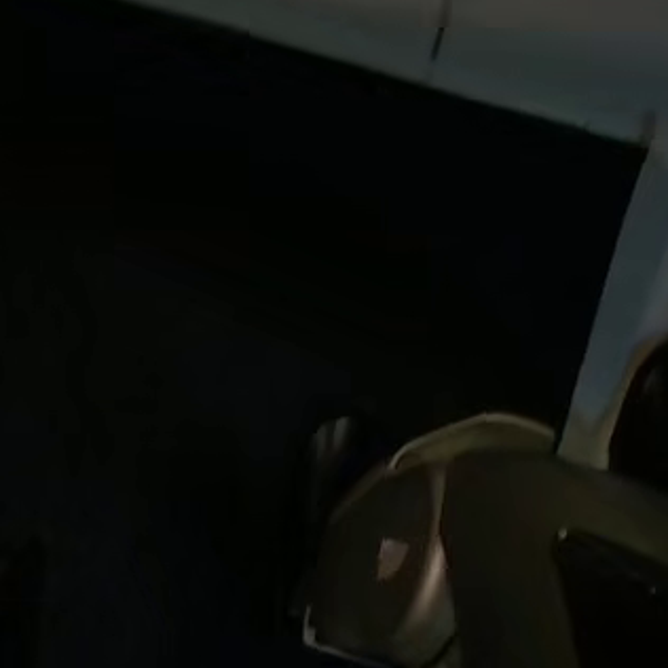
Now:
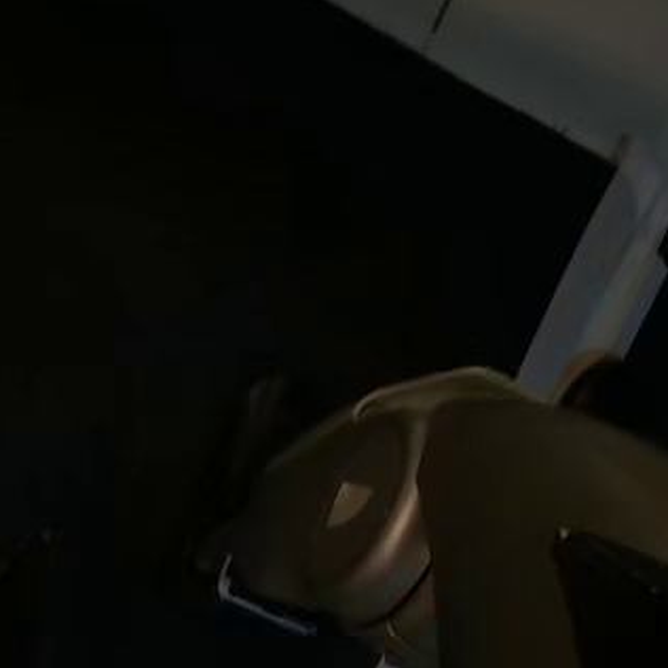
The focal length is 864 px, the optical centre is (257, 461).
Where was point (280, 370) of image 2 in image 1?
[343, 413]
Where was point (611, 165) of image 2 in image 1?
[641, 148]
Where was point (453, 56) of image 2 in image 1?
[459, 77]
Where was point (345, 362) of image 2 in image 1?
[405, 393]
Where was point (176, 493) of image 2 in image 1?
[265, 545]
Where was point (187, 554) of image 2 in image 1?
[285, 600]
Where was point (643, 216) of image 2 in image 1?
out of view
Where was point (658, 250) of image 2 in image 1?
out of view
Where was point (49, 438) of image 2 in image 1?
[140, 515]
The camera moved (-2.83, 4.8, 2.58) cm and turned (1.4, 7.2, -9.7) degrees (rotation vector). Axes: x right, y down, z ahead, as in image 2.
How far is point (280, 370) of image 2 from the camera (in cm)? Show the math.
Same point in image 1: (343, 413)
Lens distortion: small
Corrected for the turn = (343, 413) rotated by (-1.4, -7.2, 9.7) degrees = (240, 440)
Disparity in y = 440 − 370 = 70 px
Pixels from centre = 440 − 461 = -21 px
Depth = (focal length × move down − pixels from centre × move ahead) ÷ disparity = (864 × 4.8 − (-21) × 2.58) ÷ 70 = (4147.2 − (-54.18)) ÷ 70 = 4201.38 ÷ 70 = 60.0 cm
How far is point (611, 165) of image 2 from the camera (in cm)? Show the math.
Same point in image 1: (641, 148)
Lens distortion: small
Corrected for the turn = (641, 148) rotated by (-1.4, -7.2, 9.7) degrees = (557, 242)
Disparity in y = 242 − 165 = 77 px
Pixels from centre = 242 − 461 = -219 px
Depth = (focal length × move down − pixels from centre × move ahead) ÷ disparity = (864 × 4.8 − (-219) × 2.58) ÷ 77 = (4147.2 − (-565.02)) ÷ 77 = 4712.22 ÷ 77 = 61.2 cm
